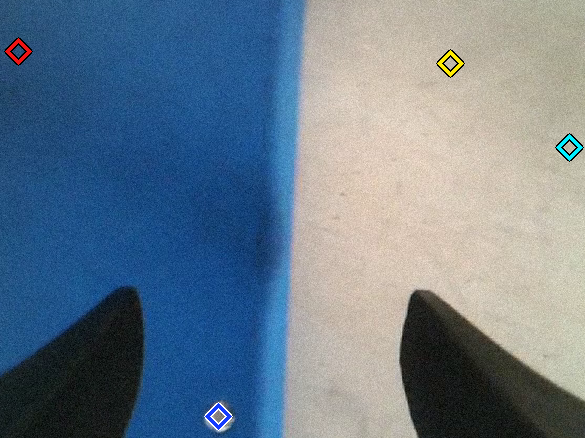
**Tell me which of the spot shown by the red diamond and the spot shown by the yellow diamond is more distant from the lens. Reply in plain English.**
The spot shown by the red diamond sits farther back.

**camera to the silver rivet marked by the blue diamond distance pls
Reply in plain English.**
The silver rivet marked by the blue diamond sits about 162 millimeters away.

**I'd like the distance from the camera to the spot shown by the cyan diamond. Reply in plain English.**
144 millimeters.

